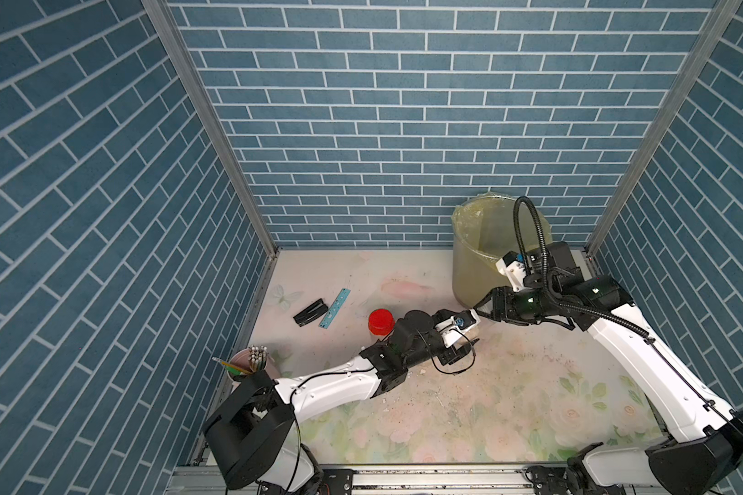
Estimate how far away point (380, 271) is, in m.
1.17
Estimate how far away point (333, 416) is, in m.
0.86
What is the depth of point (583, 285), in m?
0.52
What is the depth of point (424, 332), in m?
0.61
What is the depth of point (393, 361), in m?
0.65
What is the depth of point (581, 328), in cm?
52.5
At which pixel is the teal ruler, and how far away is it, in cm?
(336, 306), 107.4 cm
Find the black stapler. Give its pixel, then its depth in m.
(316, 309), 1.034 m
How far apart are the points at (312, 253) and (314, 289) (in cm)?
18.5
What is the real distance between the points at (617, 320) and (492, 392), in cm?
51.1
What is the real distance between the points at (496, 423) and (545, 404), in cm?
14.4
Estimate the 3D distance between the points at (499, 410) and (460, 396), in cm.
10.3
